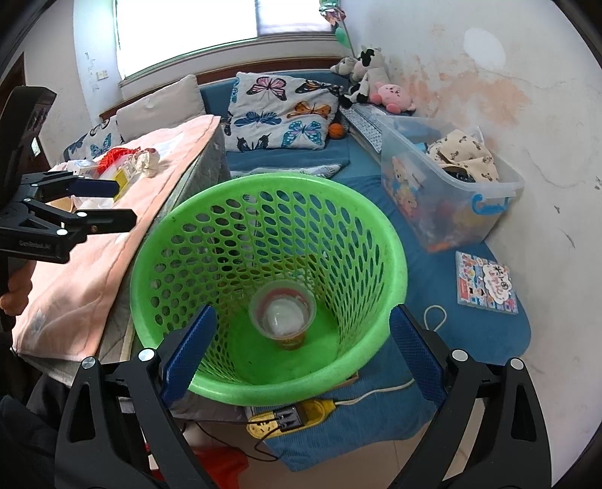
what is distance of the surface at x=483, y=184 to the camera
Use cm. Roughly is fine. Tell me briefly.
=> The surface at x=483, y=184 lies at roughly 37 centimeters from the camera.
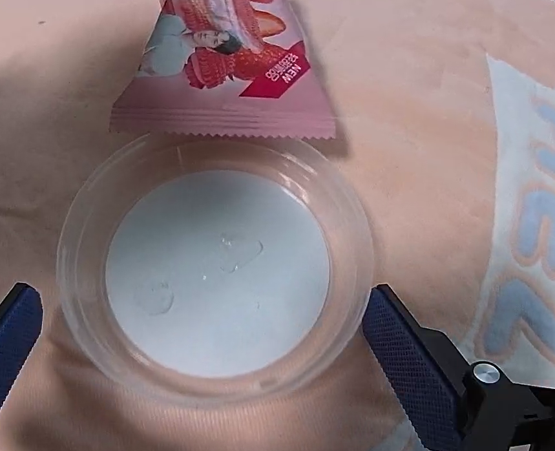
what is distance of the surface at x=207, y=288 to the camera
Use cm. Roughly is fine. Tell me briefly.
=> The surface at x=207, y=288 lies at roughly 12 centimeters from the camera.
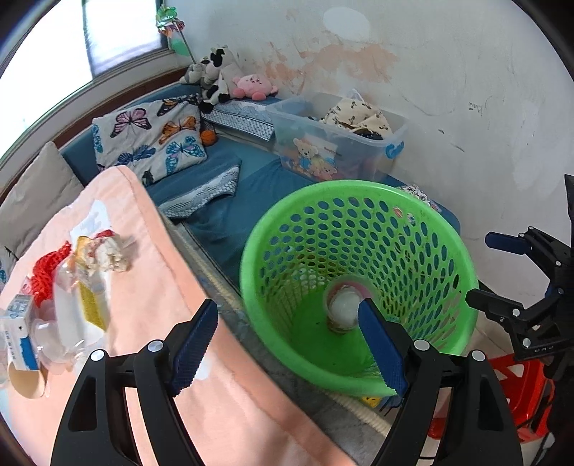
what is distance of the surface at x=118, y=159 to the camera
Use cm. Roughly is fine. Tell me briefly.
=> The surface at x=118, y=159 lies at roughly 76 centimeters from the camera.
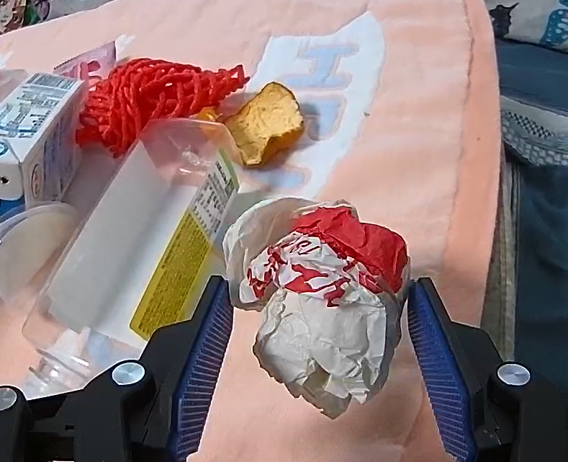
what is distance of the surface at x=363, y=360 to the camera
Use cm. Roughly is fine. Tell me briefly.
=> The surface at x=363, y=360 lies at roughly 10 centimeters from the camera.
